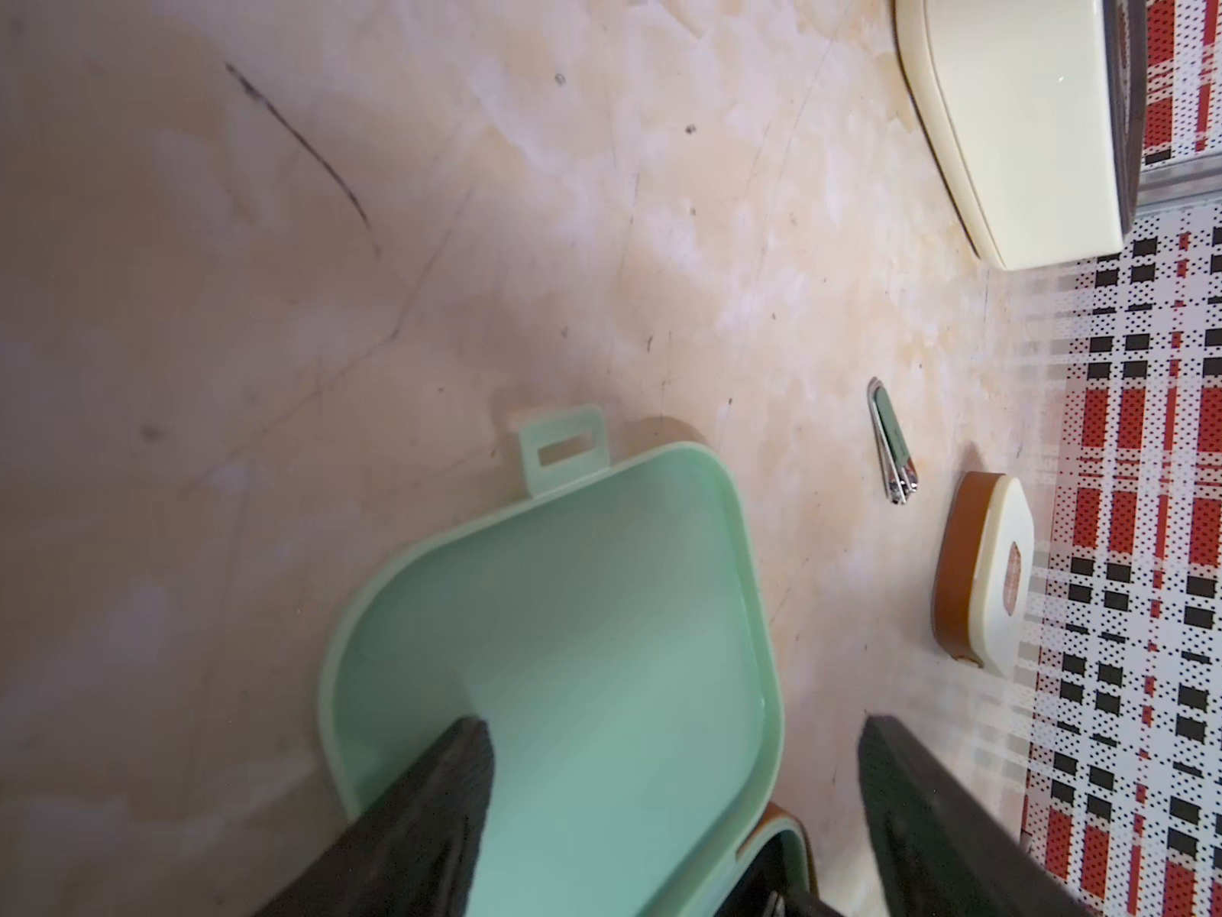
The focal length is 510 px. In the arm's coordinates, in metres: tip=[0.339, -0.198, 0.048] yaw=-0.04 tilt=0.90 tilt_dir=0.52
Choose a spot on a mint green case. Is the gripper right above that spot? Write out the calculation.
Mint green case: at (570, 619)
Where the gripper would land: (570, 689)
Error right in the image ≈ -0.001 m
Error up in the image ≈ 0.015 m
Image right, in the arm's axes = (cos(yaw), sin(yaw)) = (cos(-0.04), sin(-0.04)) = (0.999, -0.040)
Image up, in the arm's axes = (-sin(yaw), cos(yaw)) = (0.040, 0.999)
Move = error right × image right + error up × image up = -0.001 × (0.999, -0.040) + 0.015 × (0.040, 0.999) = (0.000, 0.015) m
New position = tip + move = (0.339, -0.198) + (0.000, 0.015) = (0.339, -0.183) m
Length of the move = √(0.000² + 0.015²) = 0.015 m
Lined up (within 0.02 m)? 0.015 < 0.02, so yes
